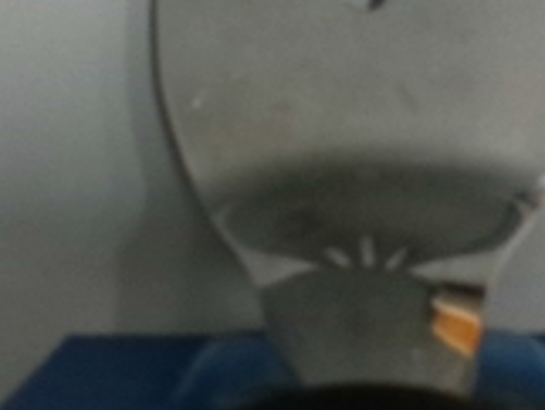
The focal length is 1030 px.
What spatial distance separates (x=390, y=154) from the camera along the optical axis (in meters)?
0.094

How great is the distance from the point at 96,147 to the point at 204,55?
1.6 cm

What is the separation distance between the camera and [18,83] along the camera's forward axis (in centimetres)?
10.5

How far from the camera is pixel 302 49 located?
9.6 centimetres

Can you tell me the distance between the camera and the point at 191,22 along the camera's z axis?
0.097 m

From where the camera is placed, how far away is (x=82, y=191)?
0.103m

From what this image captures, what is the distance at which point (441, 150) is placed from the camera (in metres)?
0.094

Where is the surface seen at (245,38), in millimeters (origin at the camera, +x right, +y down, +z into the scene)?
(-3, -16, 97)

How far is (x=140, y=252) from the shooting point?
0.102 meters

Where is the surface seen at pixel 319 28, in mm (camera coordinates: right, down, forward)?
(4, -17, 97)

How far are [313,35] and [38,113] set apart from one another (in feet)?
0.096

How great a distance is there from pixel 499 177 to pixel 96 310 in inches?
1.59

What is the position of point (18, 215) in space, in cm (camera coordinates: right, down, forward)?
(-2.5, 0.1, 10.3)

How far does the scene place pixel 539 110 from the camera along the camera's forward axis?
9.5 centimetres

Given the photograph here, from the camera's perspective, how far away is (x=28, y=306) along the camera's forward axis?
0.101 meters

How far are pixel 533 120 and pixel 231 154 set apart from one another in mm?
28
